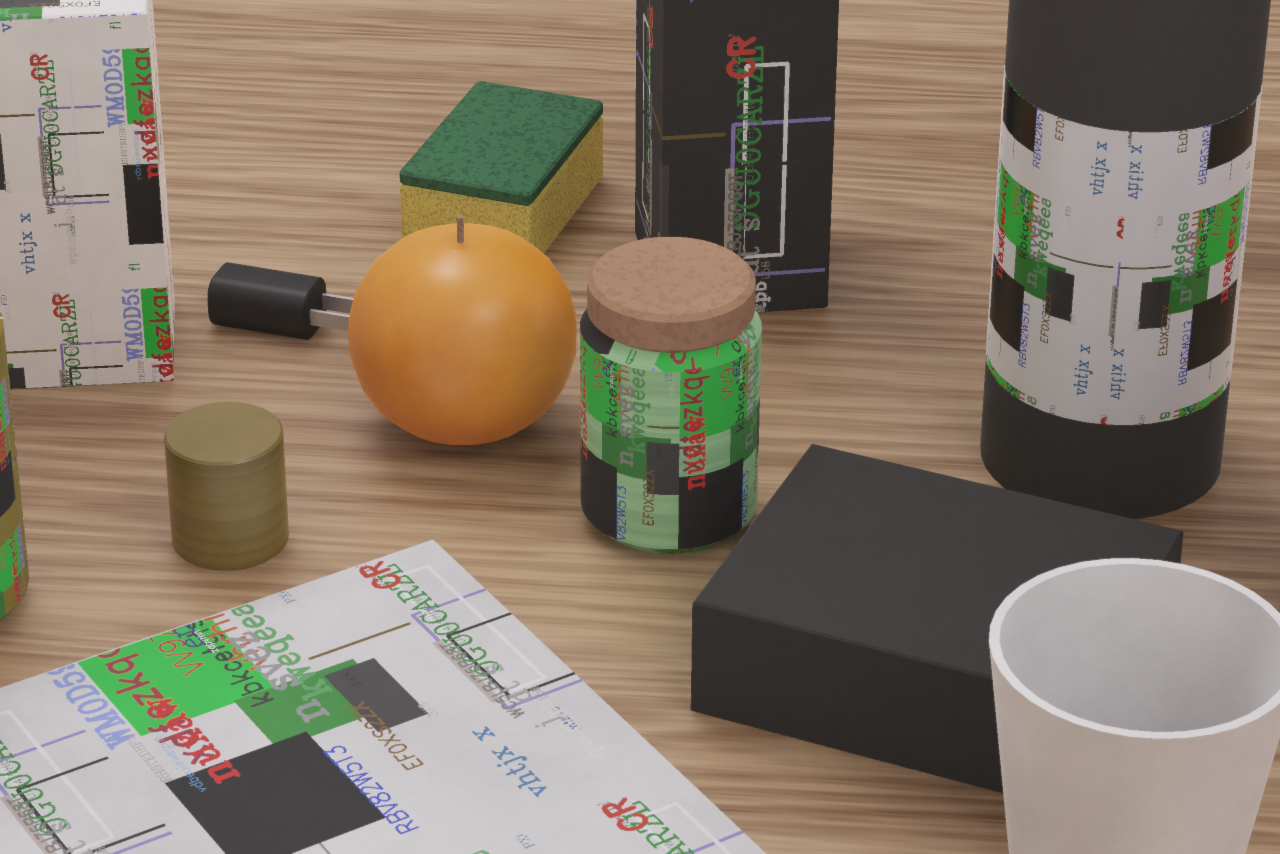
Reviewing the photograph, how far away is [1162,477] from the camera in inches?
50.64

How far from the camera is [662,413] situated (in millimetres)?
1235

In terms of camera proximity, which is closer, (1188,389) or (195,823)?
(195,823)

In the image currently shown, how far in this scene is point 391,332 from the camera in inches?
50.81

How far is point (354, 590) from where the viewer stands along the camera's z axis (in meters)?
1.252

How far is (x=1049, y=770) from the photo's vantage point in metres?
1.039

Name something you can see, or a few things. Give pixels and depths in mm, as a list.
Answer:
- box (885, 608): 1167 mm
- jar (670, 394): 1231 mm

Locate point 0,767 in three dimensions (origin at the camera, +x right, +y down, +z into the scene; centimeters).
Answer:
(-20.6, 10.9, 116.6)

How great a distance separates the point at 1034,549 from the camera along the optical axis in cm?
119.6

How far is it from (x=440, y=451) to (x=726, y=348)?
144 millimetres

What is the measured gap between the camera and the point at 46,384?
1.363 metres

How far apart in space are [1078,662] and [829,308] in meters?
0.345

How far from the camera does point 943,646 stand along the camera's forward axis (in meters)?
1.150

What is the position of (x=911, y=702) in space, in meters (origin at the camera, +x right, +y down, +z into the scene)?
(0.086, 0.088, 1.154)

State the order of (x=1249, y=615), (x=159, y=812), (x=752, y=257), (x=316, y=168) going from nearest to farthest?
1. (x=1249, y=615)
2. (x=159, y=812)
3. (x=752, y=257)
4. (x=316, y=168)

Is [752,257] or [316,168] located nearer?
[752,257]

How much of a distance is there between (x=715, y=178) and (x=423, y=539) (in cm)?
19.8

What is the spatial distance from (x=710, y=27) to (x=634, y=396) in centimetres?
18.0
